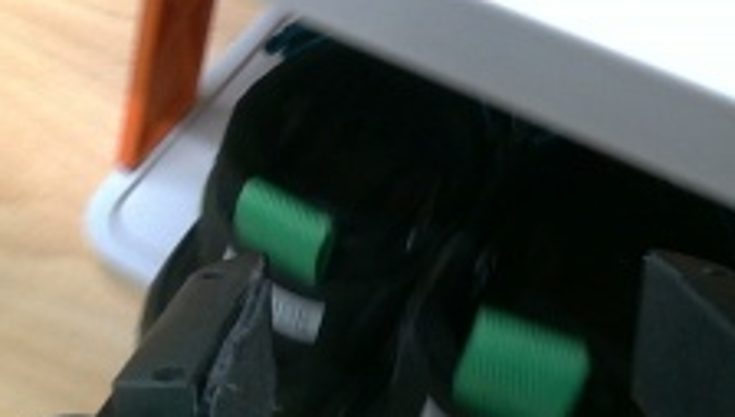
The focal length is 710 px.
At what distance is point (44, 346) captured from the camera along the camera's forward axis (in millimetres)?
231

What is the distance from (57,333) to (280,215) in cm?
10.6

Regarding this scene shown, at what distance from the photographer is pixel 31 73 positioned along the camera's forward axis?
0.964ft

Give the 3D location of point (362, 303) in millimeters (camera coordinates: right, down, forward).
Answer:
(-1, 24, 179)

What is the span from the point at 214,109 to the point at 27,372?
0.112m

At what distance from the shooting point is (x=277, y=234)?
0.176m

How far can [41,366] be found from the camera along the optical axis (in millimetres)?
228

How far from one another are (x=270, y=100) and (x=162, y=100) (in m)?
0.073

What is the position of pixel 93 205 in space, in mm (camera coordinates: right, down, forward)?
(-93, -1, 246)

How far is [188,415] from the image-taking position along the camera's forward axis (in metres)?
0.066

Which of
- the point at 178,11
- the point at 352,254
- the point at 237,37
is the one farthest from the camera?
the point at 237,37

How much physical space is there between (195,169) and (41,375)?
0.086 m

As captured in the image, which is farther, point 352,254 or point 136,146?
point 136,146

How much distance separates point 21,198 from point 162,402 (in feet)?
0.732

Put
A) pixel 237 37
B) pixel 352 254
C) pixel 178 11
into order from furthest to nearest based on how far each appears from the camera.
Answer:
pixel 237 37 → pixel 178 11 → pixel 352 254

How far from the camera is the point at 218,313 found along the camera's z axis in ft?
0.267

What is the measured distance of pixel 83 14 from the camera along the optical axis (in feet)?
1.023

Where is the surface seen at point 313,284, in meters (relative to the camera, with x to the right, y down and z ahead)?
(-0.013, 0.019, 0.176)

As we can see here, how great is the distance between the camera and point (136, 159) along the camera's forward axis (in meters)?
0.252

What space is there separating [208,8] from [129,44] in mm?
65

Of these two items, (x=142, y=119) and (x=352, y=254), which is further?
(x=142, y=119)

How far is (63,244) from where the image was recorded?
0.252 metres
